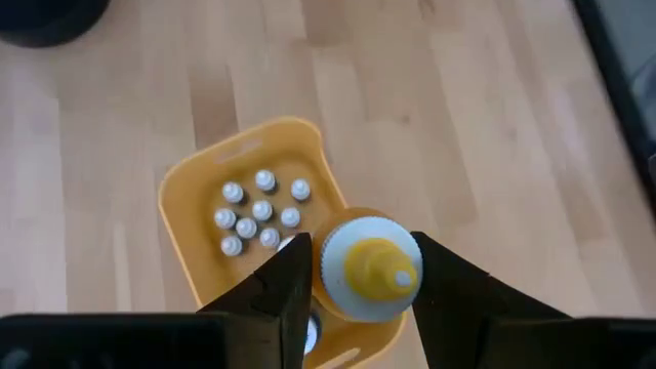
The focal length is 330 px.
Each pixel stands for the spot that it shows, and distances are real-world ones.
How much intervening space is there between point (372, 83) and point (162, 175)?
0.839 ft

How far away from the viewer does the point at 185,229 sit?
27.8 centimetres

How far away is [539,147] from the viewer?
14.79 inches

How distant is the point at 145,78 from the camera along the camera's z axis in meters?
0.379

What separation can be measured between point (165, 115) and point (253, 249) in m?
0.183

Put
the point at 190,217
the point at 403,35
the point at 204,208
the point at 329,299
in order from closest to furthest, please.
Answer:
the point at 329,299, the point at 190,217, the point at 204,208, the point at 403,35

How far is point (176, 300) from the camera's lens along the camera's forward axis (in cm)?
32.8

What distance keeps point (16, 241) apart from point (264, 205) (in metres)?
0.262

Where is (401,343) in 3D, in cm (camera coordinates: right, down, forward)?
(6.9, 15.4, 32.5)

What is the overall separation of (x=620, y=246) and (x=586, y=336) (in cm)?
42.7

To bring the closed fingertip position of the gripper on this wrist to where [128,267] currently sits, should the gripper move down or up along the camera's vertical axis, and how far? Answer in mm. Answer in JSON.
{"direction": "down", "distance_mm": 61}

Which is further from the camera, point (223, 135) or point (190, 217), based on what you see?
point (223, 135)

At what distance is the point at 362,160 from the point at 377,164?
0.057 ft

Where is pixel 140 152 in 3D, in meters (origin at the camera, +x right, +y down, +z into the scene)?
(-0.207, -0.039, 0.360)

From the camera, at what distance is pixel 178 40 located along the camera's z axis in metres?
0.391

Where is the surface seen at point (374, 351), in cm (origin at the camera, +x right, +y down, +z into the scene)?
(3.4, 12.8, 25.9)

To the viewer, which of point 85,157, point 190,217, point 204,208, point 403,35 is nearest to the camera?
point 190,217

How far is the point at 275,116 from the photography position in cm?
37.3

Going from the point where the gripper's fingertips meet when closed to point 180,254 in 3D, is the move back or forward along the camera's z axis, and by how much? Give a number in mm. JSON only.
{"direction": "forward", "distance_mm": 147}

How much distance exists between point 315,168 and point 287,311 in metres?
0.294

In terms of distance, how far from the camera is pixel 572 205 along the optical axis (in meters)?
0.362

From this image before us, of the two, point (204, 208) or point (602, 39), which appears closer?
point (204, 208)

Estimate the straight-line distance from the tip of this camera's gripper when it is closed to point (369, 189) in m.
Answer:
0.251

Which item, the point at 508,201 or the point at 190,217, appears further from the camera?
the point at 508,201

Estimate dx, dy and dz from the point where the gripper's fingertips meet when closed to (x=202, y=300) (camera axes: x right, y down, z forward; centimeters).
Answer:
(-10.9, 6.8, 14.4)

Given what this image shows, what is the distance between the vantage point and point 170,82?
1.243 feet

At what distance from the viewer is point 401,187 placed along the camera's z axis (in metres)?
0.360
